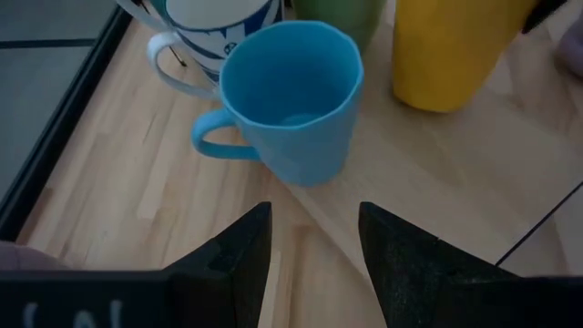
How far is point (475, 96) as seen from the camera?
0.247 metres

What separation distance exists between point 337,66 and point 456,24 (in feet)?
0.248

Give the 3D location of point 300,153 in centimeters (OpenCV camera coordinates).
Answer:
(0.4, -0.8, 17.9)

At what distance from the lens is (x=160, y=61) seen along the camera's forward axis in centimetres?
40.8

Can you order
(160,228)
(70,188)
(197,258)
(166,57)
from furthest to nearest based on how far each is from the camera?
1. (166,57)
2. (70,188)
3. (160,228)
4. (197,258)

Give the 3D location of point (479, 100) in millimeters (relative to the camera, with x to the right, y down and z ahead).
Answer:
(155, -55, 244)

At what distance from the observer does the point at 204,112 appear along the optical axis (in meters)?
0.353

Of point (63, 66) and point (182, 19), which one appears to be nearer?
point (182, 19)

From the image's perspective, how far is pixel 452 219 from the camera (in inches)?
7.99

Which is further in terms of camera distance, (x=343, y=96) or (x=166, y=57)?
(x=166, y=57)

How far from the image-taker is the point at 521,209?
199 millimetres

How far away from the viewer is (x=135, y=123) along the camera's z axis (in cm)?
36.1

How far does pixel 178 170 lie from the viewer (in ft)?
1.046

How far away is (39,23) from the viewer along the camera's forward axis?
208.6 centimetres

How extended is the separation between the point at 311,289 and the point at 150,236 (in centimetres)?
16.4

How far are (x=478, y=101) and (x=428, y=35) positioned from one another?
0.088 m

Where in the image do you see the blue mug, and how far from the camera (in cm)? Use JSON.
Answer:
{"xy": [291, 101], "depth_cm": 24.3}

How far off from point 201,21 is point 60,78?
213.3 centimetres
